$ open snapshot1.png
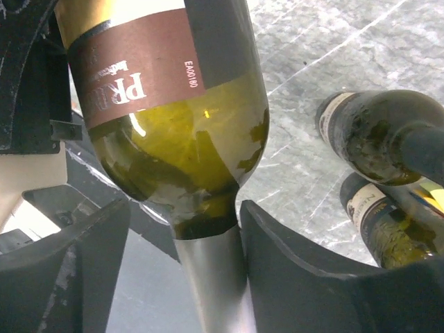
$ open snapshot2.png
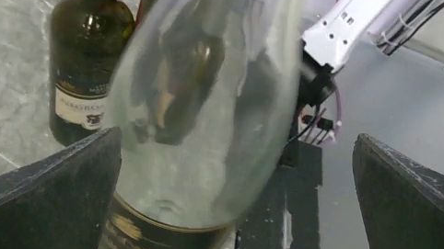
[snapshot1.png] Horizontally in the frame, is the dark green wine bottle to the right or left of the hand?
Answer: right
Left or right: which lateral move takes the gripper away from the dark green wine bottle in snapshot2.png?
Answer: right
